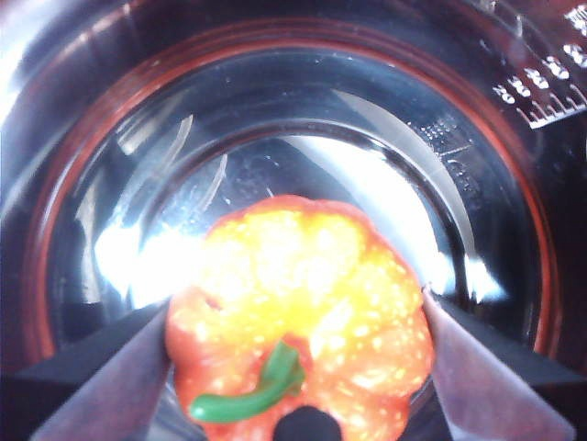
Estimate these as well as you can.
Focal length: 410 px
- spatial distance the pumpkin at (297,312) to the spot at (545,65): 0.095 m
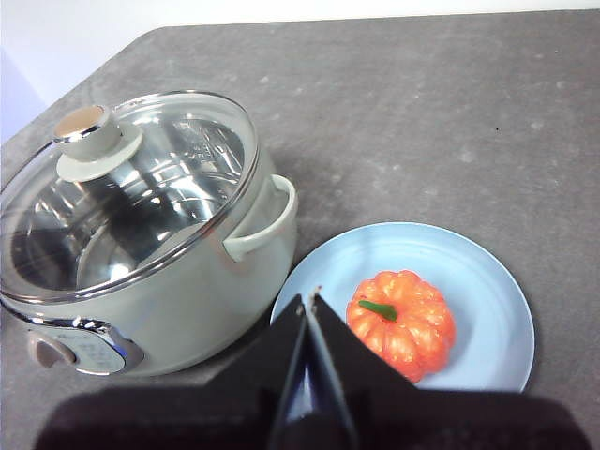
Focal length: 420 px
- spatial distance the blue plate at (487,291) to the steamer at (187,291): 0.236 m
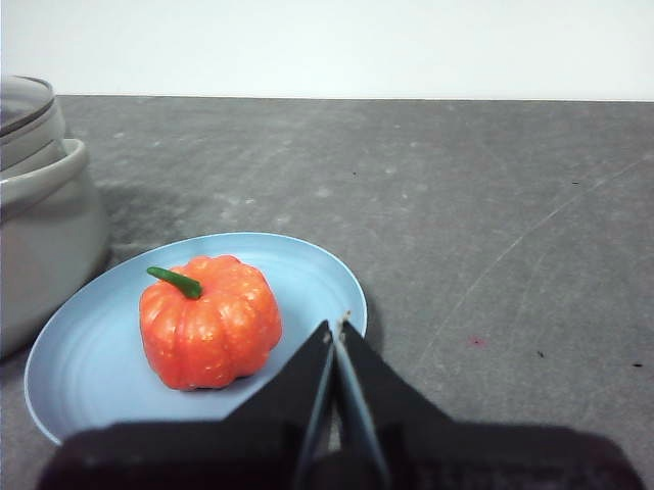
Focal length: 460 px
- spatial distance the plate at (307,281) to the pumpkin at (209,323): 0.113 m
